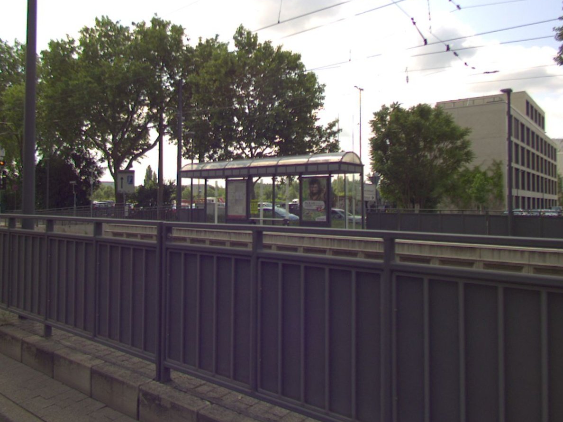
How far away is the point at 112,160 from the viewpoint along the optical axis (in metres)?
47.1

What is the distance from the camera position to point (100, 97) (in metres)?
33.4

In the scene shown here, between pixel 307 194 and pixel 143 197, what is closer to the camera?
pixel 307 194

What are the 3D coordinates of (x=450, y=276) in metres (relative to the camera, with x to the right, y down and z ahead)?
(3.85, 1.45, 11.64)

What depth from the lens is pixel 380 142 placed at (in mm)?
38462

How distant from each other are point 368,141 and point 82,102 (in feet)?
75.9

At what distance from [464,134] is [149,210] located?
2592cm

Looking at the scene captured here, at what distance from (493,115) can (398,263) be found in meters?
56.3

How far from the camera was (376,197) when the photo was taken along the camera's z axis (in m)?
28.7

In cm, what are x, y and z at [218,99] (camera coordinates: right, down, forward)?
(-417, -709, 3046)

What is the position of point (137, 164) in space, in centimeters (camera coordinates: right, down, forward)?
(-1442, -456, 4583)

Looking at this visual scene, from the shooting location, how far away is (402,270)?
1311cm

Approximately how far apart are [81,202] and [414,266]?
4144 centimetres

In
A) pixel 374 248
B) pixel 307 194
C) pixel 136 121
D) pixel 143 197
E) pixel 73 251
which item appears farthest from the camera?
pixel 136 121

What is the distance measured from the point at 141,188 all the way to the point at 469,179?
4359cm

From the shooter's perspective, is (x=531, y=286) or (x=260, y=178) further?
(x=260, y=178)

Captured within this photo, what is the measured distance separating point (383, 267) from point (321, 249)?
6.30 feet

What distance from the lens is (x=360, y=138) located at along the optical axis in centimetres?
6344

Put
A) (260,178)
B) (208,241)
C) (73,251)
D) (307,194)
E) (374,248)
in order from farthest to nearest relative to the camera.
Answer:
(260,178) > (307,194) > (208,241) > (374,248) > (73,251)

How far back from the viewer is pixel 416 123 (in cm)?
3660

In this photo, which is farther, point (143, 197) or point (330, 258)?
point (143, 197)

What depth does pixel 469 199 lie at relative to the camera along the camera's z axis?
6410cm

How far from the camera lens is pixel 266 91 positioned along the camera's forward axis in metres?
28.0
